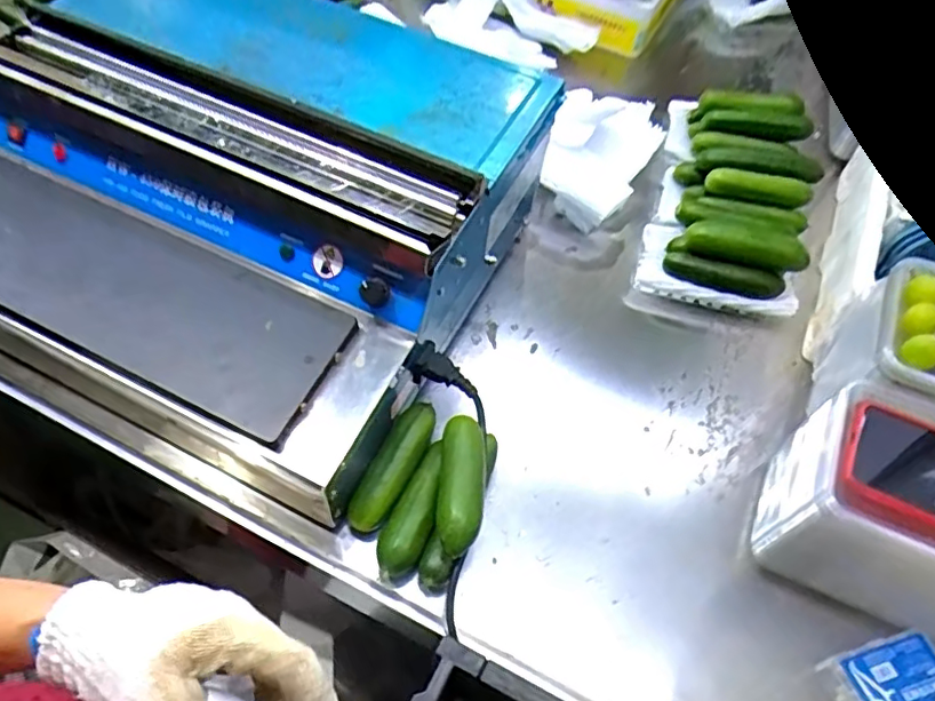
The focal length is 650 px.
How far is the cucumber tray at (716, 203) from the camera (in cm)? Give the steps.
Edges: (758, 92), (715, 311)
Actual size ≈ 25.9 cm
Apparent size = √((758 - 715)² + (311 - 92)²) = 223 px
Distance = focal length × actual size / apparent size = 650 × 25.9 / 223 = 75.5 cm
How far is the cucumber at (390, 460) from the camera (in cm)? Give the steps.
Edges: (429, 403), (354, 532)
Actual size ≈ 12.8 cm
Apparent size = √((429 - 354)² + (532 - 403)²) = 149 px
Distance = focal length × actual size / apparent size = 650 × 12.8 / 149 = 55.8 cm
